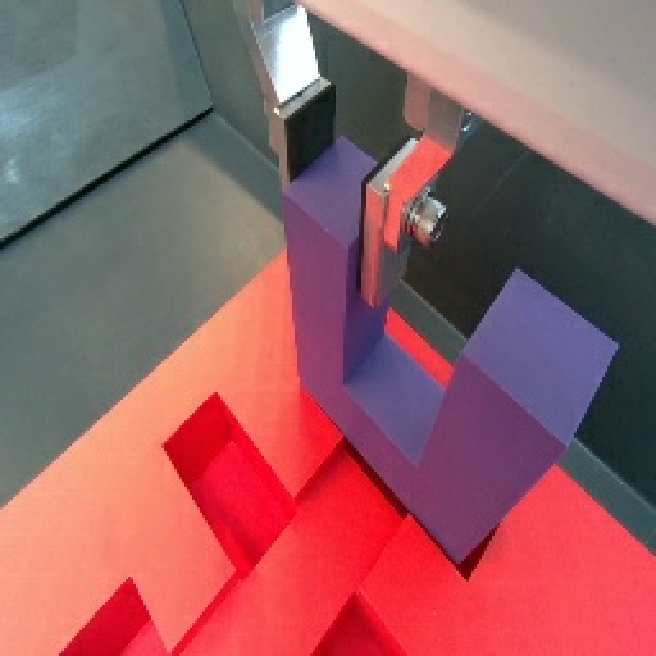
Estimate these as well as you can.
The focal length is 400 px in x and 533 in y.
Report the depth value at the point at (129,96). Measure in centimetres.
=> 38.6 cm
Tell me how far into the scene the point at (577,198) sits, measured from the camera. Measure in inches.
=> 8.5 in
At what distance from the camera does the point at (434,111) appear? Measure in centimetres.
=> 10.7 cm
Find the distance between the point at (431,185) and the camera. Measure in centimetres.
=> 11.4 cm
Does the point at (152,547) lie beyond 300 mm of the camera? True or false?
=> false
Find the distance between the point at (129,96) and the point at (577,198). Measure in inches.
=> 15.2 in
